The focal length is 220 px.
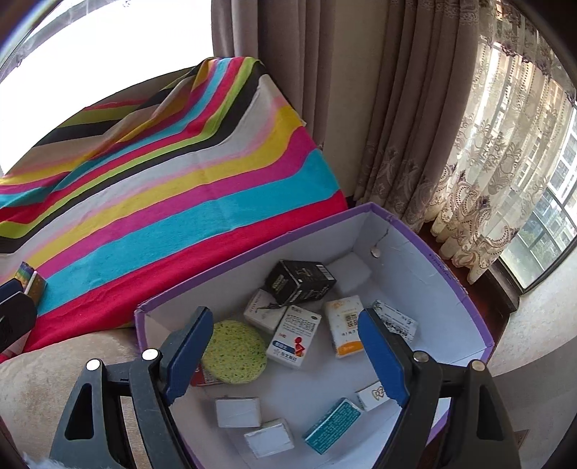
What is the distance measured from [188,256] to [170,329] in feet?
0.31

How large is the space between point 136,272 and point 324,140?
724 mm

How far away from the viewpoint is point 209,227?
0.24 metres

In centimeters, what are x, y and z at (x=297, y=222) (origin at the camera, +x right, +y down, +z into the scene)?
(1.1, -1.4, 25.1)

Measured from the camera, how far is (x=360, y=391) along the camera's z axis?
0.21 meters

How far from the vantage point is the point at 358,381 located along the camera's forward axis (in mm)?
222

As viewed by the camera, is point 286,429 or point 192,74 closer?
point 286,429

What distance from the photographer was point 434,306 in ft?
0.75

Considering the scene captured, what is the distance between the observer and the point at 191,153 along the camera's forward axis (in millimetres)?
370

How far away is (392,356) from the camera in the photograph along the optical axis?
69 mm

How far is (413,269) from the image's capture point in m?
0.25

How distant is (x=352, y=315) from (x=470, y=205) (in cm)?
77.8

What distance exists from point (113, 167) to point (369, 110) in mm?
878

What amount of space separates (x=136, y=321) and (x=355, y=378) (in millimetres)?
254

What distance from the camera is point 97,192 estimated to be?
1.002 feet

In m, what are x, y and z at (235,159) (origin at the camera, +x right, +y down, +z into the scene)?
(-0.087, -0.124, 0.345)

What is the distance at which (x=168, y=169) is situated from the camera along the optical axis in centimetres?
33.3

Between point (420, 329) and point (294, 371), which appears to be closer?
point (294, 371)

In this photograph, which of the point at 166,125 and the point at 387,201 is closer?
the point at 166,125

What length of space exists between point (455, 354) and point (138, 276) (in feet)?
1.29

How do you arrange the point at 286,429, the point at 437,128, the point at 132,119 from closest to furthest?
1. the point at 286,429
2. the point at 132,119
3. the point at 437,128

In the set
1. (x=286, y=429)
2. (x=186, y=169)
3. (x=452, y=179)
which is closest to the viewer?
(x=286, y=429)

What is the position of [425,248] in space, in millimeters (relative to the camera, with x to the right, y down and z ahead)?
(161, 14, 227)
